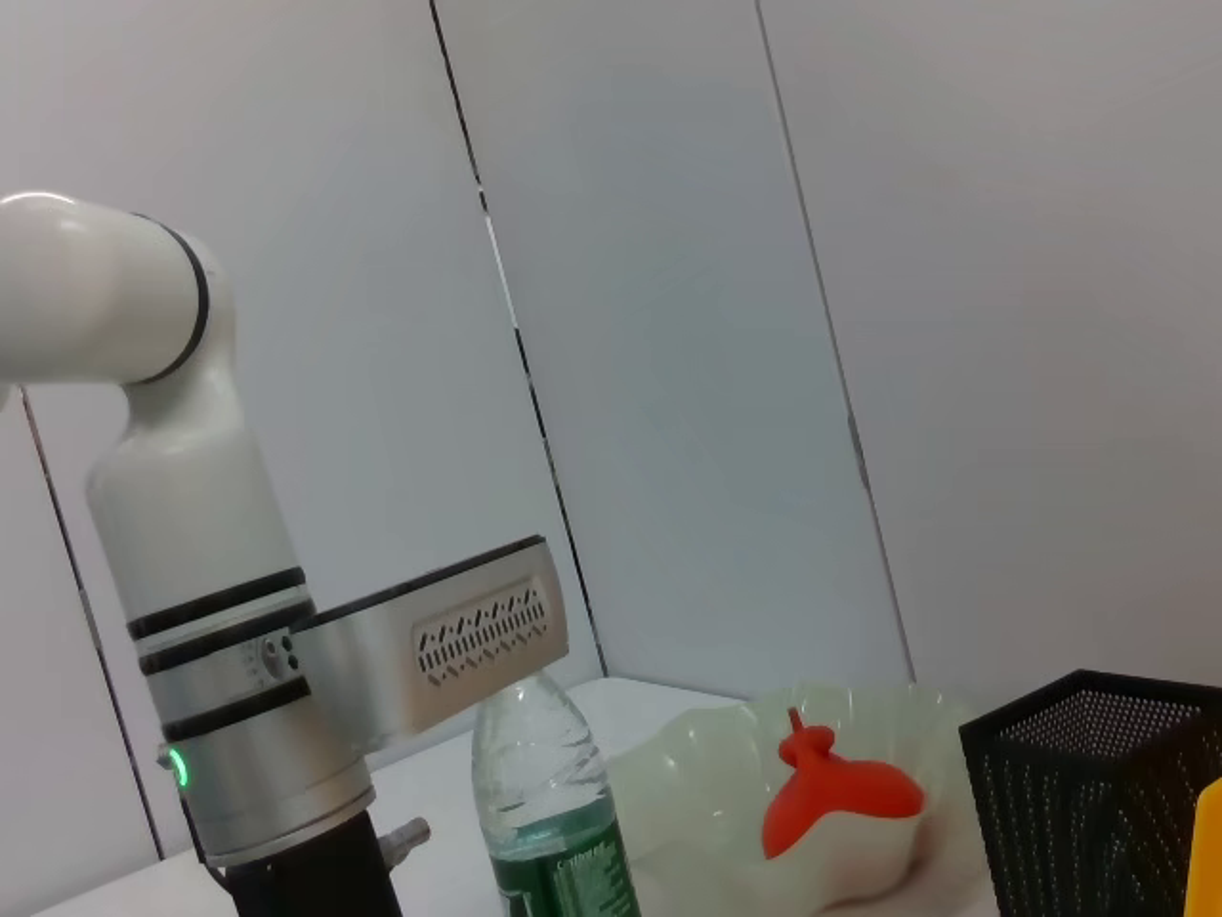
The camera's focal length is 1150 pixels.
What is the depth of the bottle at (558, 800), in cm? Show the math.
Physical size ~ 6.0 cm
Edges: (480, 819), (610, 788)
Size in pixels = sqrt((610 - 480)**2 + (819 - 788)**2) = 134 px
Depth = focal length * physical size / size in pixels = 1150 * 6.0 / 134 = 51.5 cm
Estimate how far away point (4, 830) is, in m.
0.841
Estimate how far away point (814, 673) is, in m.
0.830
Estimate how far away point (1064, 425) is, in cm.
59.6
